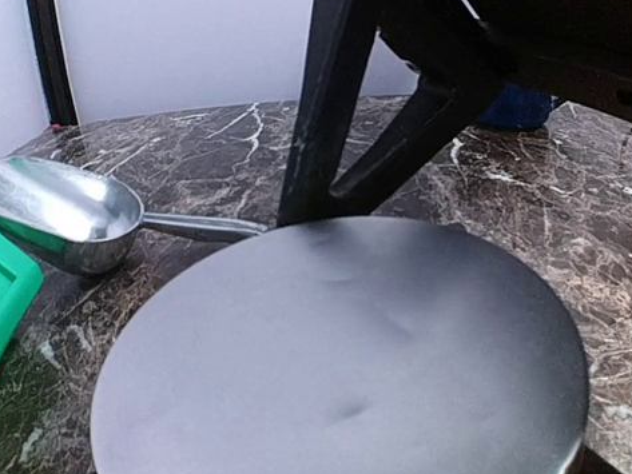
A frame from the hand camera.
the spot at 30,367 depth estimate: 166mm
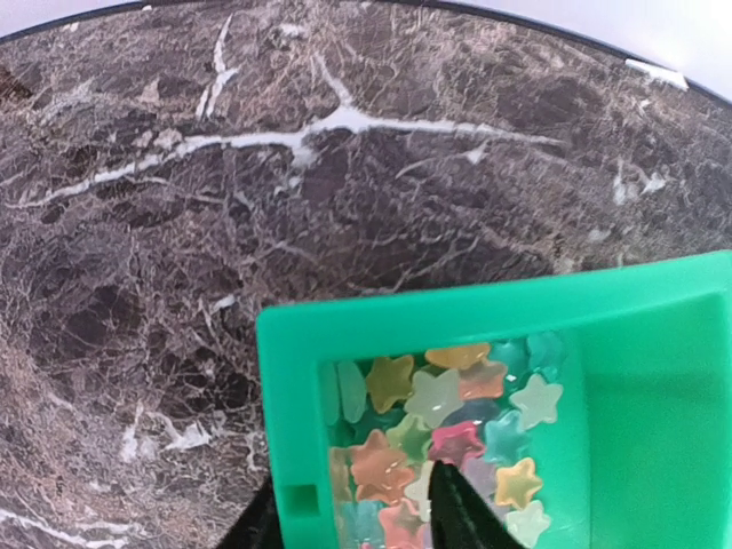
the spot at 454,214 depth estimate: 156mm
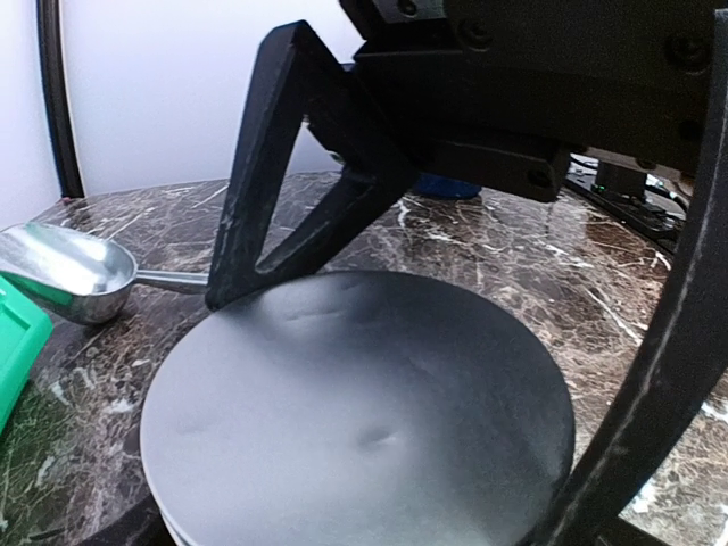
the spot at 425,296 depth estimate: 89mm
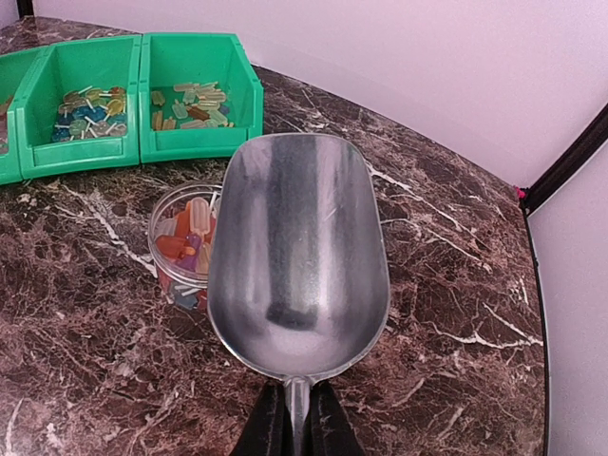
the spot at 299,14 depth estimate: 429mm
